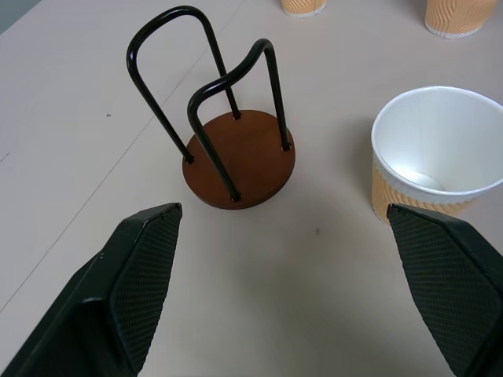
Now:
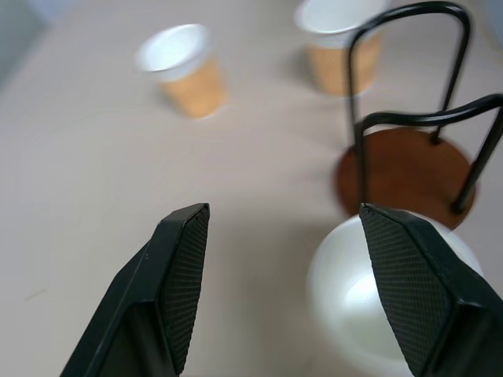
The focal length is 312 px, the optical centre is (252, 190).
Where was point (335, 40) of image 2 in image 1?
out of view
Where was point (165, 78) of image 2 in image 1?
out of view
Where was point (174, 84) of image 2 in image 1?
out of view
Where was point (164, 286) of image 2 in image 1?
on the gripper
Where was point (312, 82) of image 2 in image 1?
[416, 11]
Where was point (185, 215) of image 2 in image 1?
on the gripper
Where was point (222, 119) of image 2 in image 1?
[314, 23]
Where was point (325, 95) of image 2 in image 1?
[424, 27]
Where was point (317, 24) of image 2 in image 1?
out of view
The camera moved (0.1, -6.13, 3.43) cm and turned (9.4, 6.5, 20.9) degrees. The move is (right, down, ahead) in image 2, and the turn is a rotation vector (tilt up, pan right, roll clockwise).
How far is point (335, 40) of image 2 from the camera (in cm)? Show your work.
Match in image 1: out of view, so can't triangulate
Depth ≈ 25.9 cm
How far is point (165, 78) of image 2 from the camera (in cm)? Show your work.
Match in image 1: out of view, so can't triangulate
Depth ≈ 31.8 cm
